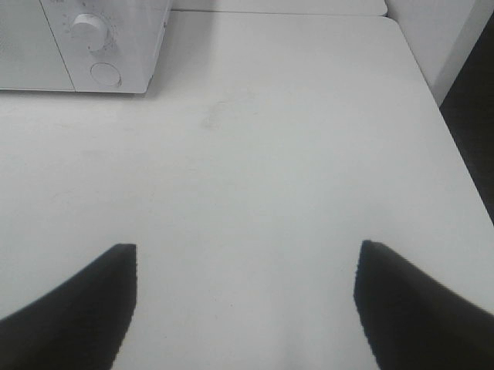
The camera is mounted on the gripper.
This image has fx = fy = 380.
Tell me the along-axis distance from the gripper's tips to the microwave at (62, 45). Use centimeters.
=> 38 centimeters or so.
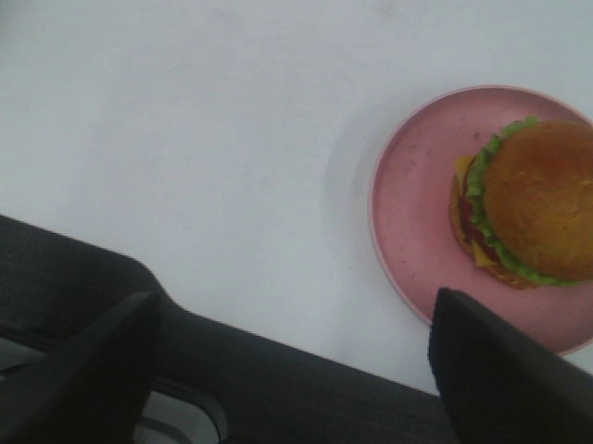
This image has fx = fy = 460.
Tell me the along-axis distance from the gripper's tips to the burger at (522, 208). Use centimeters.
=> 16 centimeters or so.
